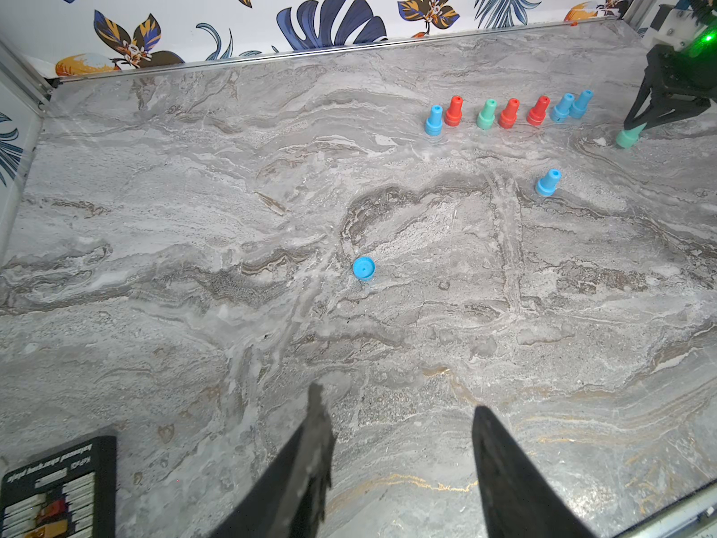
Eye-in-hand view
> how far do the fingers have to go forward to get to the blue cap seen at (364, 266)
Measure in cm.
25 cm.
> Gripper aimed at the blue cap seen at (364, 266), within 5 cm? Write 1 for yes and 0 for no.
0
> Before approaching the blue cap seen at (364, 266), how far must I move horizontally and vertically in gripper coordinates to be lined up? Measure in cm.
Left 4 cm; down 8 cm.
